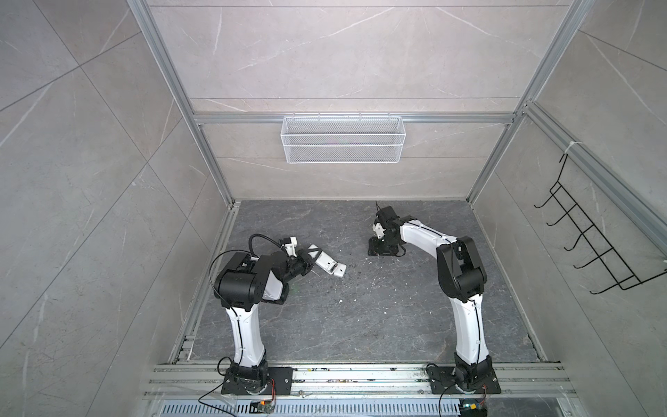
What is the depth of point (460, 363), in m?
0.68
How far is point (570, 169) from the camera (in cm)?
75.2
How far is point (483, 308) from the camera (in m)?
0.90
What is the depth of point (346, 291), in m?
0.93
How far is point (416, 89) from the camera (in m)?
0.87
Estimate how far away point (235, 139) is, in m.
1.01
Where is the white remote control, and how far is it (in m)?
(325, 261), 0.941 m
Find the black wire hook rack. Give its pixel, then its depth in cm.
(559, 192), 78.1 cm
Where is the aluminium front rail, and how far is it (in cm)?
(362, 382), 76.4 cm
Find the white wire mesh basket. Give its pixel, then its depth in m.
(319, 138), 0.977 m
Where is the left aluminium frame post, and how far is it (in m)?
(166, 52), 0.777 m
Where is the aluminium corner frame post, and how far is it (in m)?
(554, 56), 0.780 m
